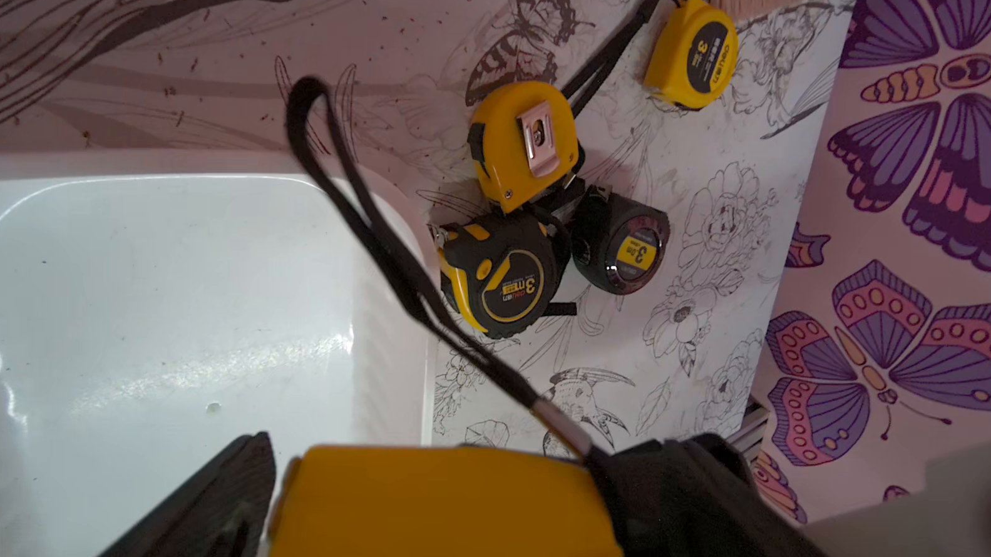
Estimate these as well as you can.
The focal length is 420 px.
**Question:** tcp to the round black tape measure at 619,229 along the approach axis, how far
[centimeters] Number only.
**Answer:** 15.8

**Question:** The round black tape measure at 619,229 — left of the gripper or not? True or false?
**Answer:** false

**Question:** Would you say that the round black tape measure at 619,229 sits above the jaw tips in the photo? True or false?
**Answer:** true

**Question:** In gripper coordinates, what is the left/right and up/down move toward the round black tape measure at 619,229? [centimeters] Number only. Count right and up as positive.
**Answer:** [8.8, -2.6]

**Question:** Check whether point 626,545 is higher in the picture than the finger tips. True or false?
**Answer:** false

